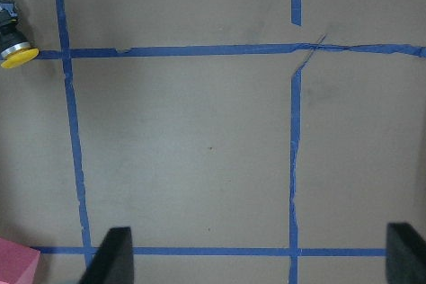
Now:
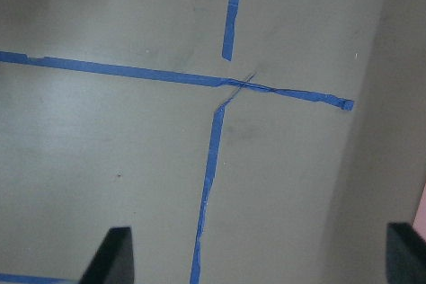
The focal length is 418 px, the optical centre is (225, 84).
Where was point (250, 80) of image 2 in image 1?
[322, 41]
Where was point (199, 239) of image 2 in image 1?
[292, 200]
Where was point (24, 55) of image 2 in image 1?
[113, 49]
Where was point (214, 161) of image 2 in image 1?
[297, 124]
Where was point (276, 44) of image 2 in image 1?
[343, 2]
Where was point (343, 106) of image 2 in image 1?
[420, 54]
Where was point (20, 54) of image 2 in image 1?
[109, 49]
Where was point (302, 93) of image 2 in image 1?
[376, 47]
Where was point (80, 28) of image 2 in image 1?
[158, 16]
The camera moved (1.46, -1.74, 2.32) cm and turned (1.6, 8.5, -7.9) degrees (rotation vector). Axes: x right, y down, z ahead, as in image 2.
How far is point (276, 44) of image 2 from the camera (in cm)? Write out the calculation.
Match in image 1: (343, 2)
Lens distortion: small
Without the rotation = (343, 2) rotated by (-1.6, -8.5, 7.9) degrees = (287, 29)
Disparity in y = 29 - 44 = -15 px
Pixels from centre = 29 - 84 = -55 px
Depth = (focal length * move down - pixels from centre * move ahead) / disparity = (418 * (-1.74) - (-55) * 2.32) / (-15) = (-727.32 - (-127.6)) / (-15) = -599.72 / (-15) = 40.0 cm
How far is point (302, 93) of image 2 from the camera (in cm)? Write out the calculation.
Match in image 1: (376, 47)
Lens distortion: small
Without the rotation = (376, 47) rotated by (-1.6, -8.5, 7.9) degrees = (312, 76)
Disparity in y = 76 - 93 = -17 px
Pixels from centre = 76 - 84 = -8 px
Depth = (focal length * move down - pixels from centre * move ahead) / disparity = (418 * (-1.74) - (-8) * 2.32) / (-17) = (-727.32 - (-18.56)) / (-17) = -708.76 / (-17) = 41.7 cm
